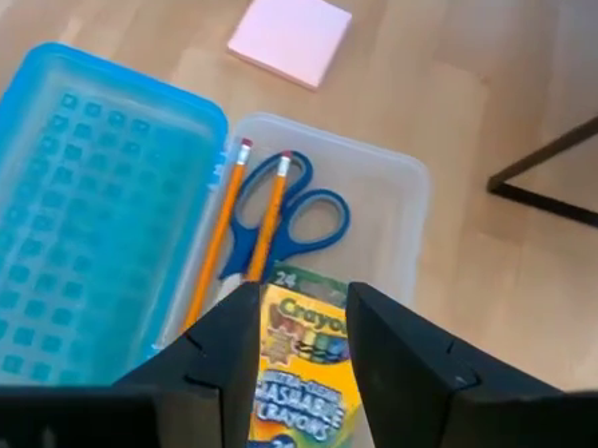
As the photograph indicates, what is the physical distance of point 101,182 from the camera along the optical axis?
0.921 feet

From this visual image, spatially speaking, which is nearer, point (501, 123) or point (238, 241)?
point (238, 241)

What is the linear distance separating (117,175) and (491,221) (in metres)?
0.268

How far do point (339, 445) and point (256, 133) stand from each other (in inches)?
7.82

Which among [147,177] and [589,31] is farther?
[589,31]

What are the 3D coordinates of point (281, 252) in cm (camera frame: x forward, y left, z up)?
(28.4, 1.2, -1.8)

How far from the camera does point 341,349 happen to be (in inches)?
9.82

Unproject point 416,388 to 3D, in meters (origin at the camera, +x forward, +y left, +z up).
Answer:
(0.068, -0.018, -0.026)

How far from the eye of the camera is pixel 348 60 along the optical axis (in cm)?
34.8

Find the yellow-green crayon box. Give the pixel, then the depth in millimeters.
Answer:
[301, 375], 243 millimeters

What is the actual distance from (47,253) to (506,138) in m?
0.341

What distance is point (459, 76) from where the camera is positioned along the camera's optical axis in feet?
1.175

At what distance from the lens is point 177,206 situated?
0.948 ft

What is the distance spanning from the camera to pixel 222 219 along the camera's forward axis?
282mm

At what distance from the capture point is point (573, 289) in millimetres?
321

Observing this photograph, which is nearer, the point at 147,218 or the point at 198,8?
the point at 147,218

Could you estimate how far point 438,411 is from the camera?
0.203 feet
